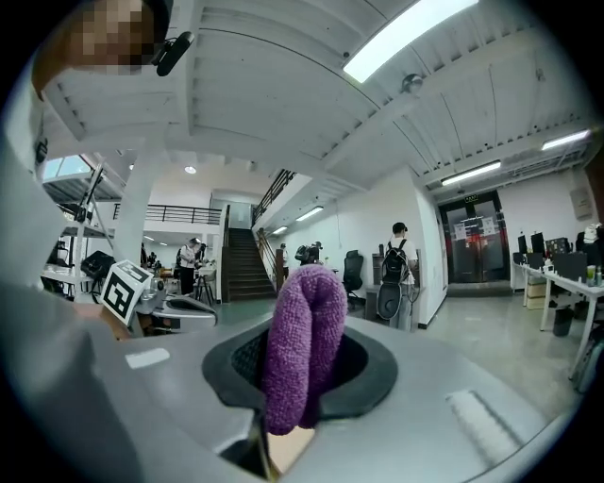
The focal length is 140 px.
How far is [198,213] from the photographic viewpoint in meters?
5.630

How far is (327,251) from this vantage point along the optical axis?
3.676 m

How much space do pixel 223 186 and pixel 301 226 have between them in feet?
14.120

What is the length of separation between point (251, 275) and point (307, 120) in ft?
12.164

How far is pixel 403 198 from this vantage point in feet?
6.716

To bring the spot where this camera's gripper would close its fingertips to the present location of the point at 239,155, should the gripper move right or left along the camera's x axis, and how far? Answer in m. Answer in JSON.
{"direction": "left", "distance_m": 0.795}

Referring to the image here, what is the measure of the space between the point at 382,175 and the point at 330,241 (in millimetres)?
1947

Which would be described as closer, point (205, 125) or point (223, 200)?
point (205, 125)

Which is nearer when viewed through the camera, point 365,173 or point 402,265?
point 402,265

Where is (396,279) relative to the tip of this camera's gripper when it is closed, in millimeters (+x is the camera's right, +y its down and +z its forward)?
(1123, 391, 1358)

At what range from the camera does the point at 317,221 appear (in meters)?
4.156

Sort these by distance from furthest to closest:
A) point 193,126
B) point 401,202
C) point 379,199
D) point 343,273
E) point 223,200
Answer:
1. point 223,200
2. point 343,273
3. point 379,199
4. point 401,202
5. point 193,126

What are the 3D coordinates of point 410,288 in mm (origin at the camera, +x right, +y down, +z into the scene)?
(1292, 553, 1417)

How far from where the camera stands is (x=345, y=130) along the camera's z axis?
4.895ft

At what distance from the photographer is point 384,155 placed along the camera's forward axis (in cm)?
185.5

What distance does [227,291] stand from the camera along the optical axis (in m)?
2.868

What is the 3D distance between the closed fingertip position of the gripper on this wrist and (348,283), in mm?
2851

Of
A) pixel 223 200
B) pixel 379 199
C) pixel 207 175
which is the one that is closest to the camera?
pixel 379 199

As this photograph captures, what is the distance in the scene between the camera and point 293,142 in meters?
1.716

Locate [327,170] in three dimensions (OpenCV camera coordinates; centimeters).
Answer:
(39.1, -113.9, 208.3)

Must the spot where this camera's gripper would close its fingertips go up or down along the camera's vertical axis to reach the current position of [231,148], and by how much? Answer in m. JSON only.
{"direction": "up", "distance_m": 1.204}

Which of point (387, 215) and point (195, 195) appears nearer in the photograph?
point (387, 215)

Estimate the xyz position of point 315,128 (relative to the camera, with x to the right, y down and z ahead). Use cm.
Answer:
(16.7, -141.6, 148.7)

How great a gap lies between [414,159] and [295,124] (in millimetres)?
2037

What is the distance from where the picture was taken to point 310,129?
4.928ft

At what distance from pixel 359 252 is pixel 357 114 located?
2381mm

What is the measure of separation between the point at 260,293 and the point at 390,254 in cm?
298.7
